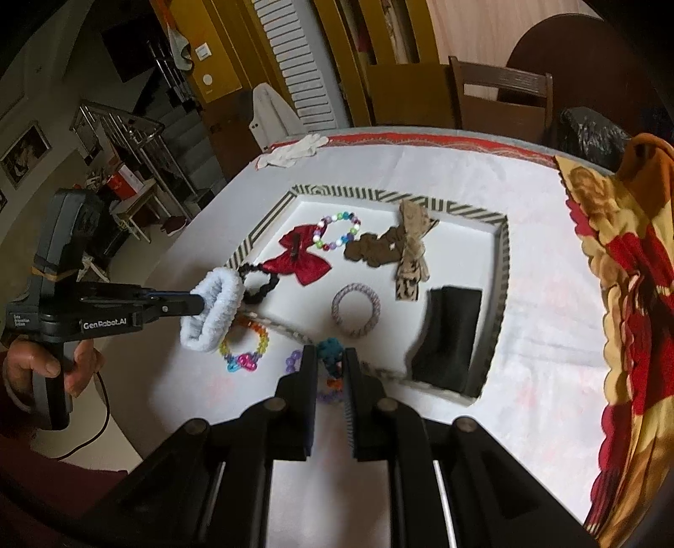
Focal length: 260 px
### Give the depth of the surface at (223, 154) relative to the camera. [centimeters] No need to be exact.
111

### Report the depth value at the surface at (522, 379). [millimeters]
182

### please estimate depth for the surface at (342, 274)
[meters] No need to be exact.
0.31

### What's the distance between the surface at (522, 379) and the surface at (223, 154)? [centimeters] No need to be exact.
140

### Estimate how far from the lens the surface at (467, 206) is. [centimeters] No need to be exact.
28

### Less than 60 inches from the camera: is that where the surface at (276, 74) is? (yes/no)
yes

